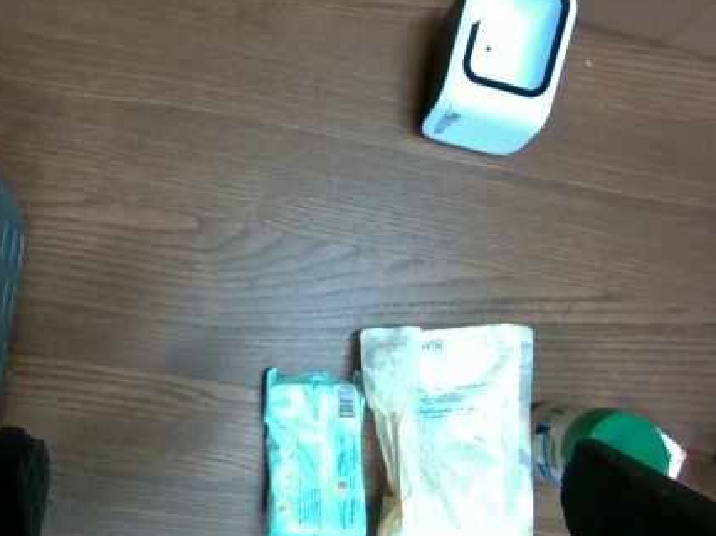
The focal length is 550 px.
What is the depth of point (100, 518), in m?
0.39
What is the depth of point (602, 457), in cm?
8.5
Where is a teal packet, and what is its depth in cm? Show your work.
Position in the image: (316, 404)
Endpoints: (268, 457), (361, 456)
Apparent size = sqrt((361 - 268)^2 + (457 - 456)^2) = 93 px
Physical size ≈ 6.8 cm
Depth = focal length * physical size / apparent size = 550 * 6.8 / 93 = 40.2 cm
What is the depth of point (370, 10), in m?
0.48
